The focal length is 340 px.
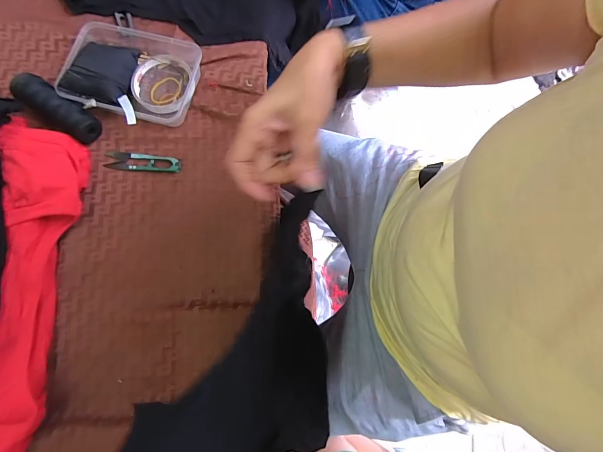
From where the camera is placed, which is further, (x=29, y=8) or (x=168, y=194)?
(x=29, y=8)

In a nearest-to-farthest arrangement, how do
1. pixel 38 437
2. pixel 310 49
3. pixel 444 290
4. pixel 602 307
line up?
pixel 602 307
pixel 310 49
pixel 444 290
pixel 38 437

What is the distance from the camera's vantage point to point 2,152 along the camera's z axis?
0.388 m

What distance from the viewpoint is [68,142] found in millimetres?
432

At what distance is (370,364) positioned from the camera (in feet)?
1.642

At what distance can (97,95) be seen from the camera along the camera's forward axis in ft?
1.480

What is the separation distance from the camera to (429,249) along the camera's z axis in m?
0.361

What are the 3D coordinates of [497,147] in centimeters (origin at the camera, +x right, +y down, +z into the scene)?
(15.4, -6.1, 26.7)

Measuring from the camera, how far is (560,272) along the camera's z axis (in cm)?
21.4

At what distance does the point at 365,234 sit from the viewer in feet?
1.759

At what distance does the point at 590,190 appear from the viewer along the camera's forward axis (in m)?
0.199

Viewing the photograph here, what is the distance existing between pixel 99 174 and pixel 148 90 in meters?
0.137

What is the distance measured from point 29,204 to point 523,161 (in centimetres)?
49.7

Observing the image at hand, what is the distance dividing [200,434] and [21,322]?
0.252m

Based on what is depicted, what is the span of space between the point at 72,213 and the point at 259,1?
421 millimetres

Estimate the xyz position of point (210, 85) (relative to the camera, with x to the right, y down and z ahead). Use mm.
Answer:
(-130, -201, 486)

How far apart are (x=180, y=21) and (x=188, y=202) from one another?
281mm

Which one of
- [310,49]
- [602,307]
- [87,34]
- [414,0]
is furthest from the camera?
[414,0]

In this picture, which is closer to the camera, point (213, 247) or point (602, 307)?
point (602, 307)

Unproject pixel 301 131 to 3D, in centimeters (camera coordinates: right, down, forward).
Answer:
(0.0, -8.0, 28.8)

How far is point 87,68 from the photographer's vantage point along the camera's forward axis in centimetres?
44.1

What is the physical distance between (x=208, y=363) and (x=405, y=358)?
255 millimetres

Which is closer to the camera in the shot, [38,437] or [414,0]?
[38,437]
